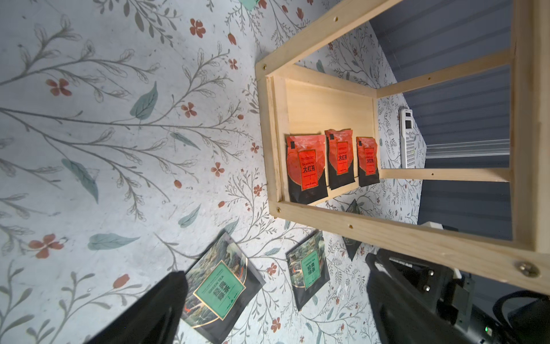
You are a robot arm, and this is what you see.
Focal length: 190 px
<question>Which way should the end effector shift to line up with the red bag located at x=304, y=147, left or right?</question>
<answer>right</answer>
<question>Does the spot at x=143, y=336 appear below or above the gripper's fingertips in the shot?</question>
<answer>below</answer>
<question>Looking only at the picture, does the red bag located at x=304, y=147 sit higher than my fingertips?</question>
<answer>yes</answer>
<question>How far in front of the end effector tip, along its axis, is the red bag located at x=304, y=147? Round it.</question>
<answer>7 inches</answer>
